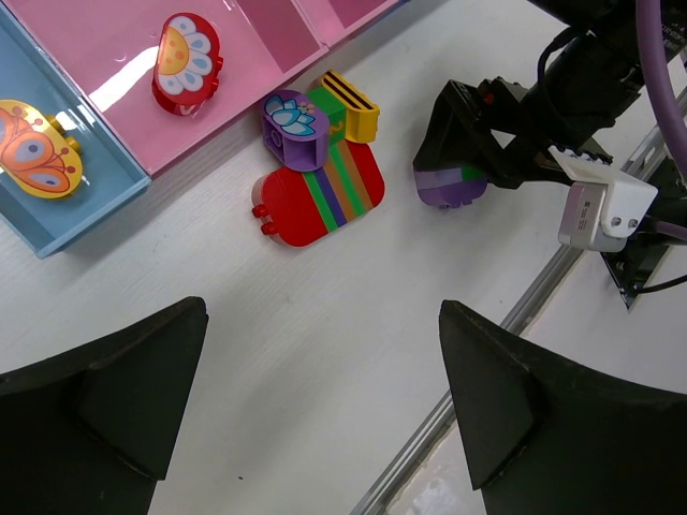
### Looking at this photo, what's the depth of the surface at x=127, y=469?
Its depth is about 9.7 centimetres.

### Work out whether the surface at x=657, y=274 or the surface at x=88, y=473 is the more distant one.
The surface at x=657, y=274 is the more distant one.

### For this image, determine the depth of the surface at x=364, y=462.
The surface at x=364, y=462 sits about 41.7 centimetres away.

### how far apart the surface at x=88, y=473 and the surface at x=48, y=223
Roughly 26.3 centimetres.

### How far is the surface at x=380, y=244 from me, looking through this camera?
40.7 centimetres or so.

### Find the distance between the surface at x=46, y=56 and the camera.
Close to 22.7 centimetres.

